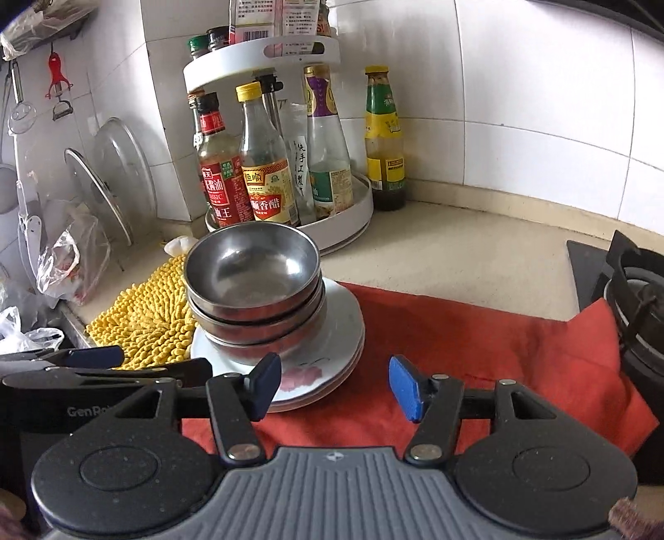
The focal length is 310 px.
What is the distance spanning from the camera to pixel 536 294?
33.0 cm

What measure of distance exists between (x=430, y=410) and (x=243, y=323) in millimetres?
163

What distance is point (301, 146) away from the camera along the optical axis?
479 millimetres

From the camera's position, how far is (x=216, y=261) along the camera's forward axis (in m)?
0.26

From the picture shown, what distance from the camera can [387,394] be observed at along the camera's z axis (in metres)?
0.25

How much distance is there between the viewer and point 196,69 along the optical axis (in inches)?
12.09

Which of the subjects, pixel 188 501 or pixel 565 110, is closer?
pixel 188 501

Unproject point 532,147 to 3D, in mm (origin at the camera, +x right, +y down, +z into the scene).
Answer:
(342, -240, 413)

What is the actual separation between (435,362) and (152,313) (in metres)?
0.36

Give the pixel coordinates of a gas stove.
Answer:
(635, 299)

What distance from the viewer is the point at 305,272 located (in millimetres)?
256

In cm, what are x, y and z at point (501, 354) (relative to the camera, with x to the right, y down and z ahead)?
(16.3, 6.7, 26.3)

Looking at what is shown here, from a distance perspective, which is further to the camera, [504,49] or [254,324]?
[504,49]

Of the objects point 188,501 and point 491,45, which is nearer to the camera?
point 188,501

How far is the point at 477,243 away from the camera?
1.436ft

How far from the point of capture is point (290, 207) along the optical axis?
0.41 meters

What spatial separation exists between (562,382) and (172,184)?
2.175 feet

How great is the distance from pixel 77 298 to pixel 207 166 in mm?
376
